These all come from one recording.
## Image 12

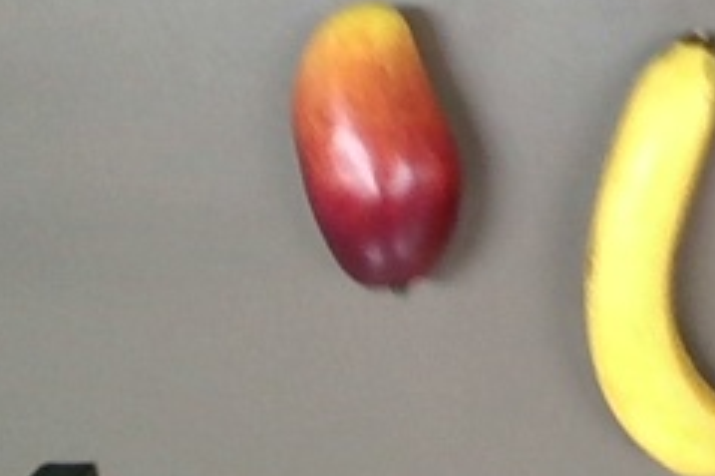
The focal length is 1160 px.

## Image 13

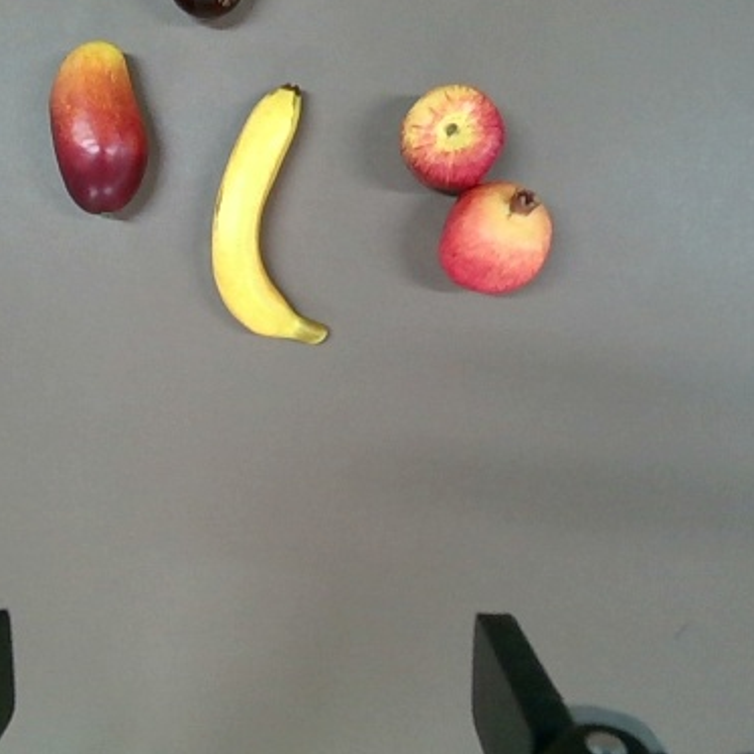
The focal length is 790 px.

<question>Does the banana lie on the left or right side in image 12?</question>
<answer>right</answer>
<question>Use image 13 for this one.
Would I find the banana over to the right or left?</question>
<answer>left</answer>
